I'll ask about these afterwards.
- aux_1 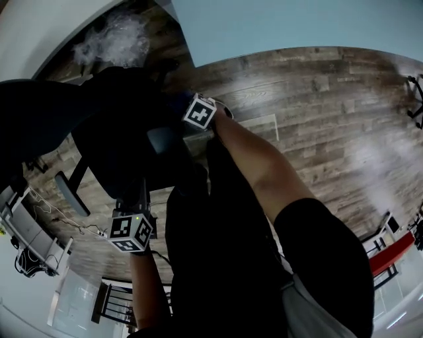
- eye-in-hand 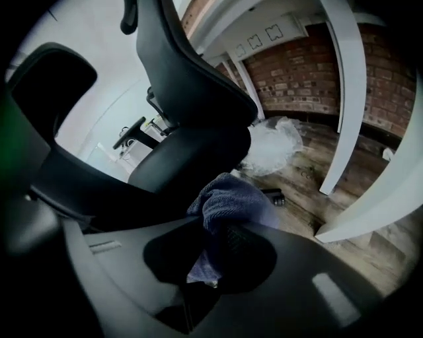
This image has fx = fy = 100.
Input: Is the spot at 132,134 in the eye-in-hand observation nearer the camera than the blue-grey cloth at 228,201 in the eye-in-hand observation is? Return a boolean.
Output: False
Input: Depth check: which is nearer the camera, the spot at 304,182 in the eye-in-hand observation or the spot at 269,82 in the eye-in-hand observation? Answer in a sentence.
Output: Measured from the camera, the closer of the spot at 304,182 in the eye-in-hand observation and the spot at 269,82 in the eye-in-hand observation is the spot at 304,182 in the eye-in-hand observation.
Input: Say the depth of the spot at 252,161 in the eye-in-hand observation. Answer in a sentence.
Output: The spot at 252,161 in the eye-in-hand observation has a depth from the camera of 65.7 cm.
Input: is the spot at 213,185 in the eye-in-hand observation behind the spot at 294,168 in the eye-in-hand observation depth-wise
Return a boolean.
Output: False
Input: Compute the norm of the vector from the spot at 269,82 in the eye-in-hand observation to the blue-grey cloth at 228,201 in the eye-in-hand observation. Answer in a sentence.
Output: The estimated distance from the blue-grey cloth at 228,201 in the eye-in-hand observation to the spot at 269,82 in the eye-in-hand observation is 99.9 cm.
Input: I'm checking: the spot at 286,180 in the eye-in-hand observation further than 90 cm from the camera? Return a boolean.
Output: False
